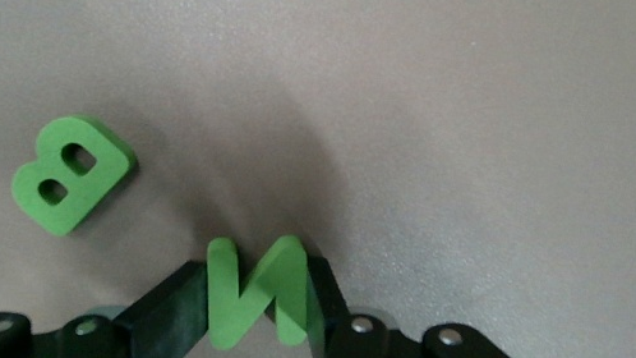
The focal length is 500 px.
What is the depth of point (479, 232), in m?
0.160
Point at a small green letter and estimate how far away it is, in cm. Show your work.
Location: (56, 188)
Edges: (25, 211), (107, 129)
Size in the image = √((107 − 25)² + (211 − 129)²) = 116 px
Real size ≈ 3.2 cm
Distance from the camera = focal length × real size ÷ size in the image = 500 × 3.2 ÷ 116 = 13.8 cm
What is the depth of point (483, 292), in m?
0.162
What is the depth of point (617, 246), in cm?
16.5
